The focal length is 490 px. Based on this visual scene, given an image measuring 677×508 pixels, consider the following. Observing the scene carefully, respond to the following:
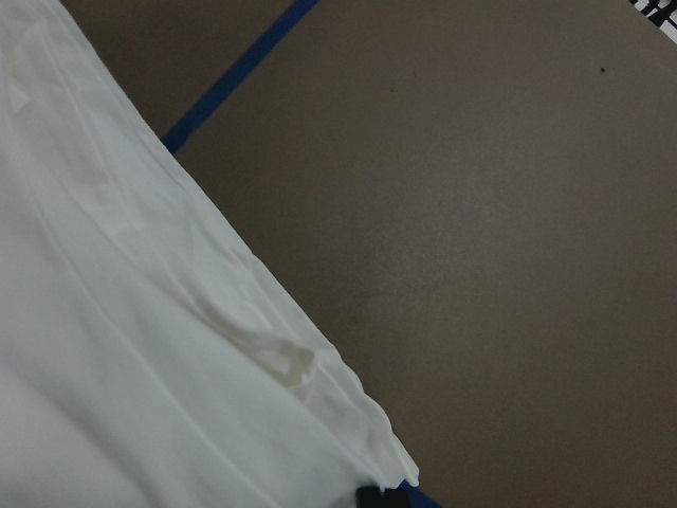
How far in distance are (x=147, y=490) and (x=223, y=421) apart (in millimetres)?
42

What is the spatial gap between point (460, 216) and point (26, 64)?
0.237 meters

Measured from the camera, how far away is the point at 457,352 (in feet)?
0.888

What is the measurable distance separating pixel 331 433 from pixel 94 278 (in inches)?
4.74

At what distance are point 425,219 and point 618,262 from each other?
0.465 feet

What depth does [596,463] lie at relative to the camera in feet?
0.930

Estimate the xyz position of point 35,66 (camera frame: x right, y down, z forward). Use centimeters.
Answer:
(-14.3, -8.7, 22.8)

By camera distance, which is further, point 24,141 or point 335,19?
point 335,19

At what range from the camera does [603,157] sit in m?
0.339

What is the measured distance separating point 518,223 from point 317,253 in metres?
0.133

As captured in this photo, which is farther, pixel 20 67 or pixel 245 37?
pixel 245 37

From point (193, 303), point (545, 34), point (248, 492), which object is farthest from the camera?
point (545, 34)

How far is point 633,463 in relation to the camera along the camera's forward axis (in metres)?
0.291

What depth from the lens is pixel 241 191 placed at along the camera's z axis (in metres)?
0.253

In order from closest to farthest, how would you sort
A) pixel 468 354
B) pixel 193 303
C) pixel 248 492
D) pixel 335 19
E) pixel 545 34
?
pixel 248 492 → pixel 193 303 → pixel 468 354 → pixel 335 19 → pixel 545 34

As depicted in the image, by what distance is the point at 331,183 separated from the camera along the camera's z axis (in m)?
0.270

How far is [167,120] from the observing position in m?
0.249

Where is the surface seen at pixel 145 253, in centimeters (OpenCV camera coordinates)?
(-8.7, 0.0, 21.9)

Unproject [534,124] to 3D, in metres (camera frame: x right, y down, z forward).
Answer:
(0.130, -0.086, 0.326)

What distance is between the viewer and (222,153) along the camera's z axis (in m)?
0.254

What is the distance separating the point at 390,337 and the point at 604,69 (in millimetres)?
265

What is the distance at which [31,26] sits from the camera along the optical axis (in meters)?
0.234

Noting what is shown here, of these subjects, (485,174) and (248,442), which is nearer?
(248,442)
